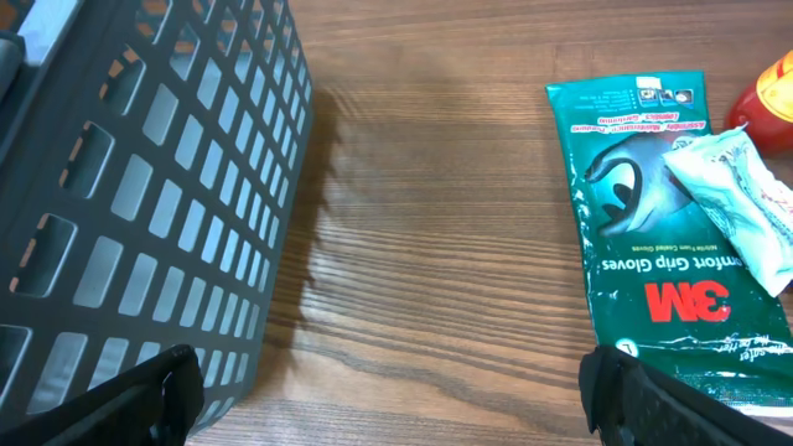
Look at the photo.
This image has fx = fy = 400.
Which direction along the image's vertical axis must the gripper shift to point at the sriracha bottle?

Up.

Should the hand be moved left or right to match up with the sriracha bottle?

Right.

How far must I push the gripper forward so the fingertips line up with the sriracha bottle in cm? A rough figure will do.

26 centimeters.

